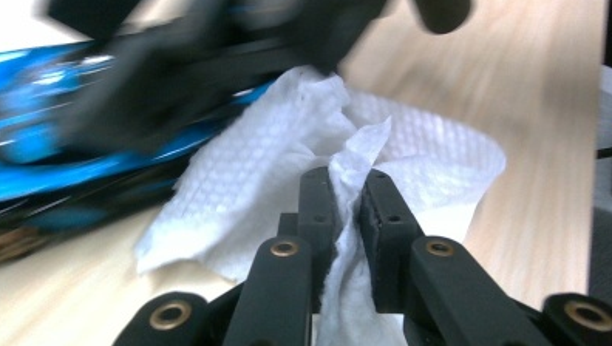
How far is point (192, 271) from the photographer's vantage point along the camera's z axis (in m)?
0.090

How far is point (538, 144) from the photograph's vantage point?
6.13 inches

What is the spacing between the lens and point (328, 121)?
97 millimetres

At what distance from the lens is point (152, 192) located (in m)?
0.108

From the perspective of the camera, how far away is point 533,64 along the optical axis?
0.621 feet

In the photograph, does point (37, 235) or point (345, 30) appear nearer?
point (345, 30)

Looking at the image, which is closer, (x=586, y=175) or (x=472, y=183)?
(x=472, y=183)

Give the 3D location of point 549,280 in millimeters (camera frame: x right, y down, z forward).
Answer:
(89, 39, 120)

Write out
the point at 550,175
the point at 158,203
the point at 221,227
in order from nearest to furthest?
the point at 221,227, the point at 158,203, the point at 550,175

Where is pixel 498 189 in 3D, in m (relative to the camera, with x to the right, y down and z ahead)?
(0.081, 0.007, 0.139)

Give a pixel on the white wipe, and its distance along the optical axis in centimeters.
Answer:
(351,175), 8.9 centimeters

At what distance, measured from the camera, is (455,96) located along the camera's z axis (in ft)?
0.541

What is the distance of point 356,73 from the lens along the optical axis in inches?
6.46

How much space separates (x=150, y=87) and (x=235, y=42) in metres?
0.021

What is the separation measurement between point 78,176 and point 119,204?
1.5cm

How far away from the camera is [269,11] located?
64 mm

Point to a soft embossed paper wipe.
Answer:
(292,190)

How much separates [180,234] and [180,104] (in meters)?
0.035

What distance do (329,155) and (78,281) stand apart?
8.4 cm
